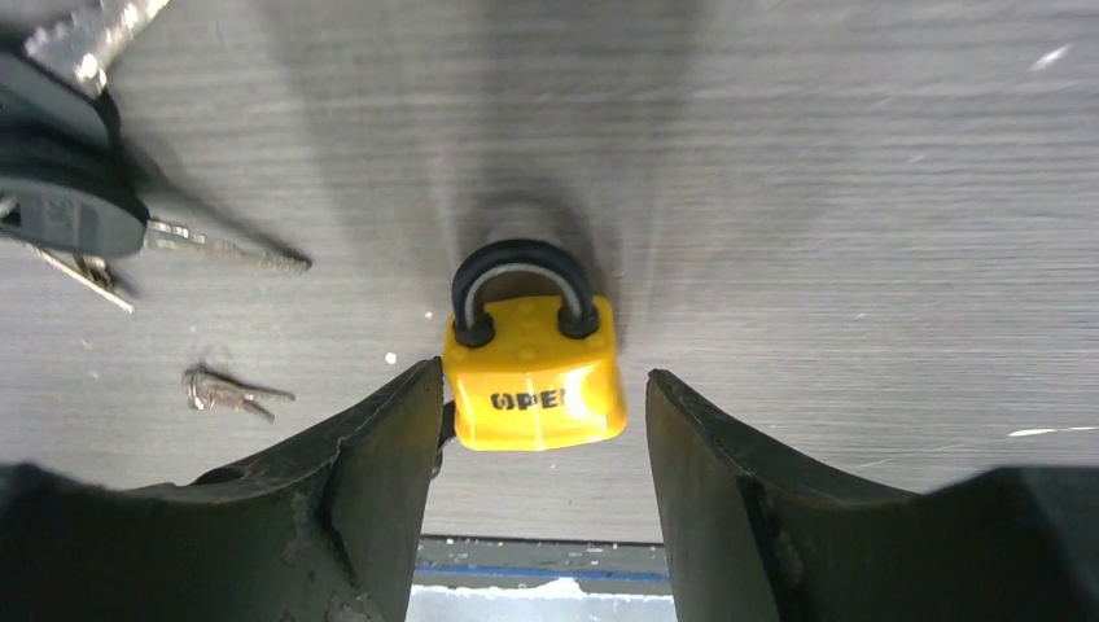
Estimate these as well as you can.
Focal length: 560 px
Prompt: In terms of width, is the yellow padlock at 532,346 smaller than 9 centimeters? Format: JSON
Response: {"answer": true}

Prompt: In the wrist camera image, does the thin key blade at 74,46 need to be moved right or left to be at the yellow padlock at 532,346? Format: JSON
Response: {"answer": "right"}

Prompt: Picture-wise, does getting the yellow padlock at 532,346 to the thin key blade at 74,46 require moving it down or up? Format: JSON
Response: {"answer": "up"}

